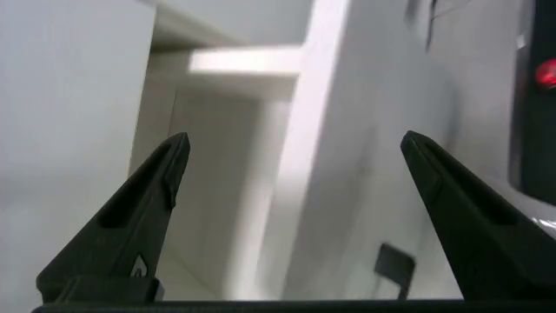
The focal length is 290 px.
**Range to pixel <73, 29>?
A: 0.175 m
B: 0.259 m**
A: 0.175 m

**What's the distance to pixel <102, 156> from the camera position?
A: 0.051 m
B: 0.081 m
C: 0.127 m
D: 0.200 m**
D: 0.200 m

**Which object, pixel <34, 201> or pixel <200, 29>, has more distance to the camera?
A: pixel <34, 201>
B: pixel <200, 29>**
B: pixel <200, 29>

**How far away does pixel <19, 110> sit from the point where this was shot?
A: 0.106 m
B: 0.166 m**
B: 0.166 m

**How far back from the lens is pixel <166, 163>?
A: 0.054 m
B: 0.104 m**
B: 0.104 m

